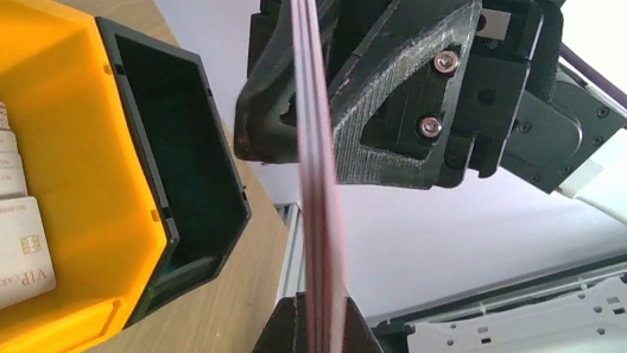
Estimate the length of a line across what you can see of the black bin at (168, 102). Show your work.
Real span ≈ 18.0 cm
Opposite edges: (166, 44), (191, 289)
Span in the image = √((191 − 166)² + (289 − 44)²) = 246 px
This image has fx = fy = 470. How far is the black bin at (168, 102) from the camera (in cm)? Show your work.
Depth = focal length × real span / span in the image = 470 × 18.0 / 246 = 34.4 cm
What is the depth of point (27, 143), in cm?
27.1
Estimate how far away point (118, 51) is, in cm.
27.7
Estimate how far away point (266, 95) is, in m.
0.104
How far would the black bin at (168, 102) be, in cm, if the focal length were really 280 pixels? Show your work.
Depth = focal length × real span / span in the image = 280 × 18.0 / 246 = 20.5 cm
